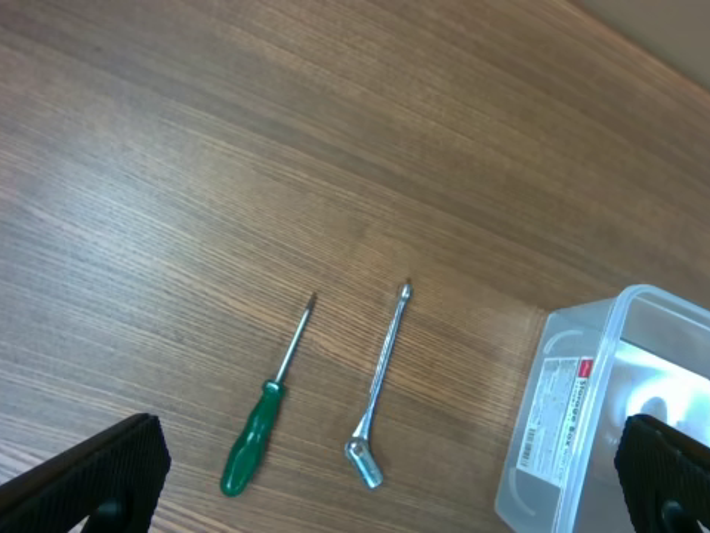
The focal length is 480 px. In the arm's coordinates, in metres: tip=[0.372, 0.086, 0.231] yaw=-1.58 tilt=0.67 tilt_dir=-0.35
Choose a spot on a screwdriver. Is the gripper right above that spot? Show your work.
Screwdriver: pixel (244, 458)
Going straight down, the gripper lands at: (301, 373)
Error right in the image ~ -0.035 m
Error up in the image ~ -0.052 m
Image right, in the arm's axes = (cos(yaw), sin(yaw)) = (cos(-1.58), sin(-1.58)) = (-0.009, -1.000)
Image up, in the arm's axes = (-sin(yaw), cos(yaw)) = (1.000, -0.009)
Move = error right * image right + error up * image up = -0.035 * (-0.009, -1.000) + (-0.052) * (1.000, -0.009) = (-0.052, 0.035) m
New position = tip + move = (0.372, 0.086) + (-0.052, 0.035) = (0.320, 0.121) m
Length of the move = sqrt((-0.052)**2 + 0.035**2) = 0.063 m
Lined up (within 0.02 m)? 0.063 >= 0.02, so no
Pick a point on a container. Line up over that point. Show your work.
Container: pixel (639, 354)
Going straight down, the gripper lands at: (301, 373)
Error right in the image ~ 0.280 m
Error up in the image ~ 0.015 m
Image right, in the arm's axes = (cos(yaw), sin(yaw)) = (cos(-1.58), sin(-1.58)) = (-0.009, -1.000)
Image up, in the arm's axes = (-sin(yaw), cos(yaw)) = (1.000, -0.009)
Move = error right * image right + error up * image up = 0.280 * (-0.009, -1.000) + 0.015 * (1.000, -0.009) = (0.012, -0.280) m
New position = tip + move = (0.372, 0.086) + (0.012, -0.280) = (0.384, -0.194) m
Length of the move = sqrt(0.012**2 + (-0.280)**2) = 0.280 m
Lined up before the move (within 0.02 m)? 0.280 >= 0.02, so no
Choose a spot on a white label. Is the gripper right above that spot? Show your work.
White label: pixel (558, 399)
Going straight down, the gripper lands at: (301, 373)
Error right in the image ~ 0.162 m
Error up in the image ~ -0.015 m
Image right, in the arm's axes = (cos(yaw), sin(yaw)) = (cos(-1.58), sin(-1.58)) = (-0.009, -1.000)
Image up, in the arm's axes = (-sin(yaw), cos(yaw)) = (1.000, -0.009)
Move = error right * image right + error up * image up = 0.162 * (-0.009, -1.000) + (-0.015) * (1.000, -0.009) = (-0.016, -0.162) m
New position = tip + move = (0.372, 0.086) + (-0.016, -0.162) = (0.356, -0.076) m
Length of the move = sqrt((-0.016)**2 + (-0.162)**2) = 0.163 m
Lined up (within 0.02 m)? 0.163 >= 0.02, so no
